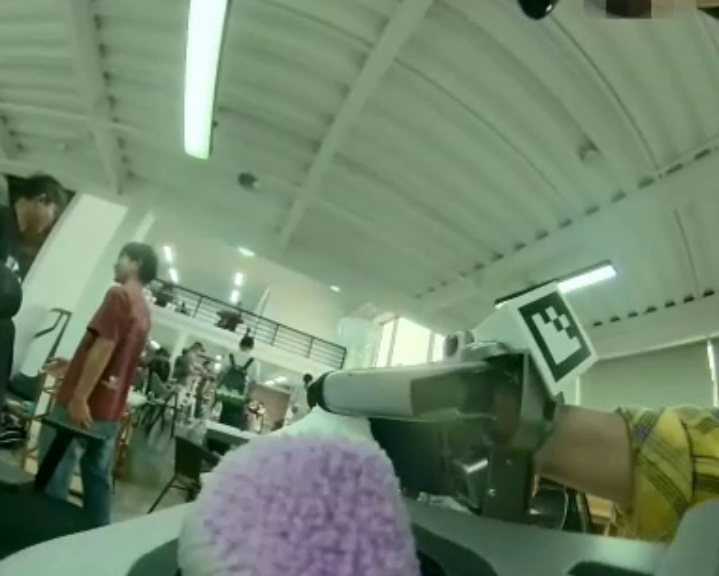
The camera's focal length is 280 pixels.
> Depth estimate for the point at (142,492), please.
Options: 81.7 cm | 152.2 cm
152.2 cm
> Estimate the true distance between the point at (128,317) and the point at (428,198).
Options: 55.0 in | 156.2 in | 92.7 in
92.7 in
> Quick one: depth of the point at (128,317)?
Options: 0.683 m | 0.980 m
0.980 m
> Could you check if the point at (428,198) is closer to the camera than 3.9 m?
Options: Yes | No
Yes
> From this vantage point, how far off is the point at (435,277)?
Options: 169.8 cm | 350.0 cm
350.0 cm
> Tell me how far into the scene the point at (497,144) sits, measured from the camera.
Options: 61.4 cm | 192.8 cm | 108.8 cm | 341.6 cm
192.8 cm
